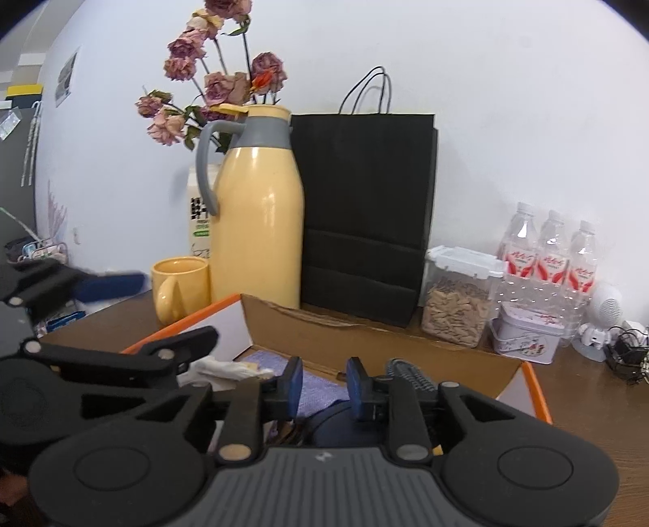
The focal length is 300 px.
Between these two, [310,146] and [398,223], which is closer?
[398,223]

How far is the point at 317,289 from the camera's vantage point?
1.695 feet

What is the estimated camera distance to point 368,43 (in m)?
0.44

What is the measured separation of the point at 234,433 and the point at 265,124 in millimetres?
392

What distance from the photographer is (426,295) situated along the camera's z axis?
43.5 cm

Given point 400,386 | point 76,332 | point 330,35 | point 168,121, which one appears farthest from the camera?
point 330,35

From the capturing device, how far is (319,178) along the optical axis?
0.47 metres

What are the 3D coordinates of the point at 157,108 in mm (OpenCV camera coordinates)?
(-363, -398, 482)

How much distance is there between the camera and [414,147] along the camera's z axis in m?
0.38

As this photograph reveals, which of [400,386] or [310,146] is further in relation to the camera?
[310,146]

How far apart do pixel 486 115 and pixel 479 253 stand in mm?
252

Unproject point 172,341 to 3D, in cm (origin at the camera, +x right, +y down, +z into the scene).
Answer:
(-7.8, 2.5, 13.7)

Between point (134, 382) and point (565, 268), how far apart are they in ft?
1.85

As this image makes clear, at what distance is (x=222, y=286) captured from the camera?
409 mm

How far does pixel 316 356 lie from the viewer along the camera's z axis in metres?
0.33

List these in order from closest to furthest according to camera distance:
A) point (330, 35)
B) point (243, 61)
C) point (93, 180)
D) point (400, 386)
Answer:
point (400, 386)
point (330, 35)
point (243, 61)
point (93, 180)

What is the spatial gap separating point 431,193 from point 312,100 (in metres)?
0.33

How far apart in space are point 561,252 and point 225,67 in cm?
83.0

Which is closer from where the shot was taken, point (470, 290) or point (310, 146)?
point (470, 290)

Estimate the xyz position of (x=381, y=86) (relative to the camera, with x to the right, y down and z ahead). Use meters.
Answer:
(0.105, -0.389, 0.463)

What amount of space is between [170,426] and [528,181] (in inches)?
22.48

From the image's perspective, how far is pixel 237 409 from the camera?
74mm

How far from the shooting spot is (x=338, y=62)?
1.566 ft
